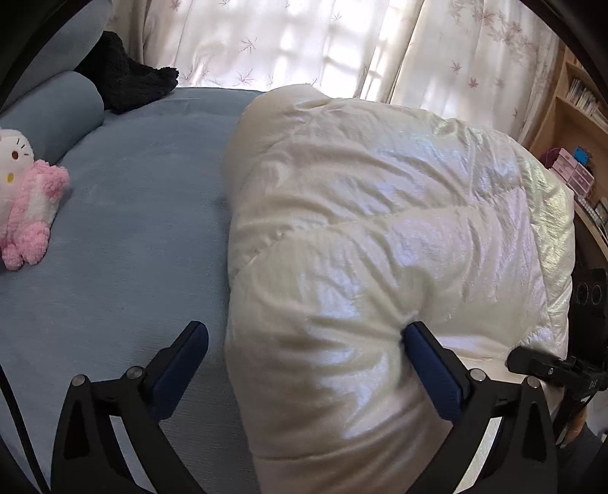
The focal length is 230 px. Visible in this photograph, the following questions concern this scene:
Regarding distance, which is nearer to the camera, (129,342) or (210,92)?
(129,342)

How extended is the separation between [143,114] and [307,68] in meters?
0.648

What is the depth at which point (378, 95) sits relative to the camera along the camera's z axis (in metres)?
0.806

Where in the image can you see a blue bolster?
(57, 110)

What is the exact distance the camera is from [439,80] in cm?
70.0

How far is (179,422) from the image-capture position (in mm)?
112

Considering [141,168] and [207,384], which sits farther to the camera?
[141,168]

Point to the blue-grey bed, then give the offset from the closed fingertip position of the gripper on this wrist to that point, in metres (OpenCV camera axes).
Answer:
(133, 227), offset (-0.175, -0.065, 0.067)

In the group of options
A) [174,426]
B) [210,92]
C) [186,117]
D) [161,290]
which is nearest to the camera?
[174,426]

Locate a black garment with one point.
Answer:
[129, 83]

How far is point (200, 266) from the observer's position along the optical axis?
0.627ft

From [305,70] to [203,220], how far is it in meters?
0.859

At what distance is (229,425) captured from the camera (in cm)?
12.2

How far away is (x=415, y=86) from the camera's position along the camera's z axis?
749 millimetres

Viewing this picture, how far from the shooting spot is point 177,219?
21.8 centimetres

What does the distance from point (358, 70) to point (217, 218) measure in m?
0.932

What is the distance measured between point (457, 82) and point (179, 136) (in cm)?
117.3

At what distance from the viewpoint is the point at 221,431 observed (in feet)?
0.384

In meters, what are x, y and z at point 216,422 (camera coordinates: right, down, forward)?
(-0.057, 0.109, 0.120)

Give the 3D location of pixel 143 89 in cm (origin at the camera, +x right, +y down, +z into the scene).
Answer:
(-42.9, -45.2, 39.9)
